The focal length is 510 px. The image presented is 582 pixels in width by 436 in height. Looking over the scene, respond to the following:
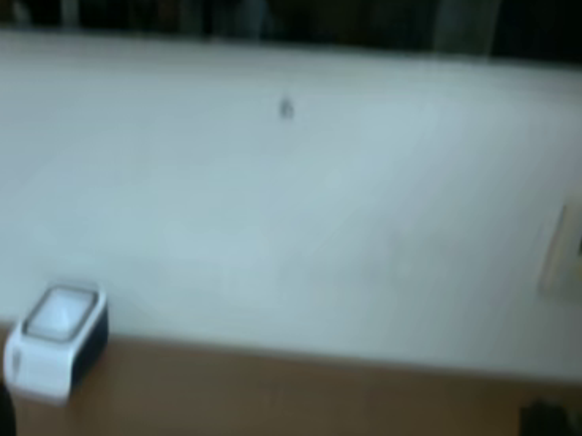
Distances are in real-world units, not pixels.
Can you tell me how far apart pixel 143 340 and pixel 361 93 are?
0.435 m

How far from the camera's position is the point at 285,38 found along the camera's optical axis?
57.0 centimetres

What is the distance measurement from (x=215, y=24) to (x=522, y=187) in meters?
0.400

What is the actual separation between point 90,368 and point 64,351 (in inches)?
3.16

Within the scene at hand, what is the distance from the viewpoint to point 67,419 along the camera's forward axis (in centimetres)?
54.8

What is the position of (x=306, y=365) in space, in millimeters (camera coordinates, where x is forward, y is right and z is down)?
(688, 19, 199)

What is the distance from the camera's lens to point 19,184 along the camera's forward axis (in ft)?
2.064

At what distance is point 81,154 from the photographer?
0.614 meters

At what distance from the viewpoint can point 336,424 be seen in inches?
23.31

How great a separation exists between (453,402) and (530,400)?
10.8cm

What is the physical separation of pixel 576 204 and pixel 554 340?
0.633ft

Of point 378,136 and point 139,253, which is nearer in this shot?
point 378,136

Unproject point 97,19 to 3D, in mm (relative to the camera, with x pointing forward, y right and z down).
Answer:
(560, -215, -220)

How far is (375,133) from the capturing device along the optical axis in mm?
603

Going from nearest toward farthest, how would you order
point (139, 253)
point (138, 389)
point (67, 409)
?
point (67, 409), point (138, 389), point (139, 253)

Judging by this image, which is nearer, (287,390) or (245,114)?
(245,114)

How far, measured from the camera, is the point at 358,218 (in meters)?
0.642

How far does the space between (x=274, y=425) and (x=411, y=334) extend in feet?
0.768

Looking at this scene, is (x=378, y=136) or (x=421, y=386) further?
(x=421, y=386)

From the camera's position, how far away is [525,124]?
0.598m

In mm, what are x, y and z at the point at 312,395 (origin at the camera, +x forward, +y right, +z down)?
(635, 26, 222)

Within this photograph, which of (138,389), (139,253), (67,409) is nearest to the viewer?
(67,409)

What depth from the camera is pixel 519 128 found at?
1.966ft
